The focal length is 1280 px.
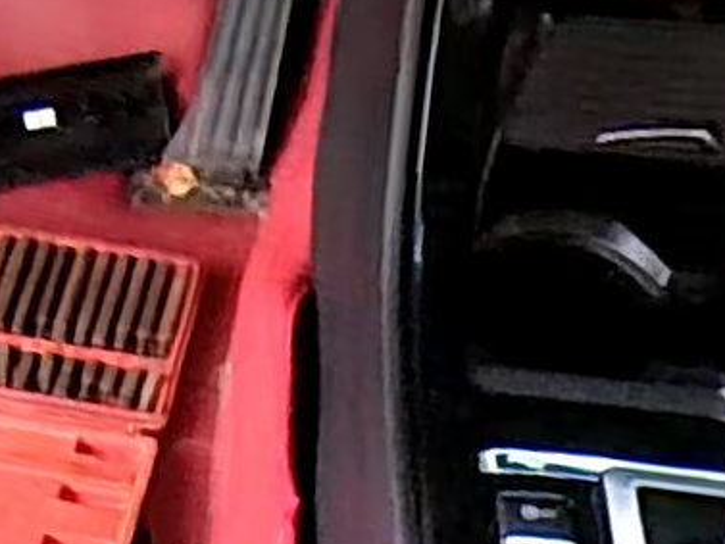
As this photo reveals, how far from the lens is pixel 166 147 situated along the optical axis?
0.920 meters

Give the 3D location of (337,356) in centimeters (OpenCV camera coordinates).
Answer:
(-1.4, 4.4, 68.4)

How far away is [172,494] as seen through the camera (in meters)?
0.720

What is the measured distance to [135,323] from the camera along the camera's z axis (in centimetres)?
78.9

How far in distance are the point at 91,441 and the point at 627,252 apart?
1.092 feet

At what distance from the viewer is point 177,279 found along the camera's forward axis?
2.684 feet

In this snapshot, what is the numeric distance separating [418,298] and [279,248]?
9.71 inches

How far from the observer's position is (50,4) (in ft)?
3.133

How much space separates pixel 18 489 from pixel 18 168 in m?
0.277

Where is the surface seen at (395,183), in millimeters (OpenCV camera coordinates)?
(11, -35, 538)

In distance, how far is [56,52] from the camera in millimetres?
963

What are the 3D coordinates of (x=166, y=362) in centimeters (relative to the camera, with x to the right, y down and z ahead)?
(-11.8, 5.4, 77.2)

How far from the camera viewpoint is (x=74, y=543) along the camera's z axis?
2.202 ft

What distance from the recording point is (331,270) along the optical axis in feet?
2.370

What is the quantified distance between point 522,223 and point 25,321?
1.188 feet

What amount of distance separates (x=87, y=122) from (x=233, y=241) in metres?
0.150

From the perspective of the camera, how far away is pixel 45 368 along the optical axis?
0.763 m
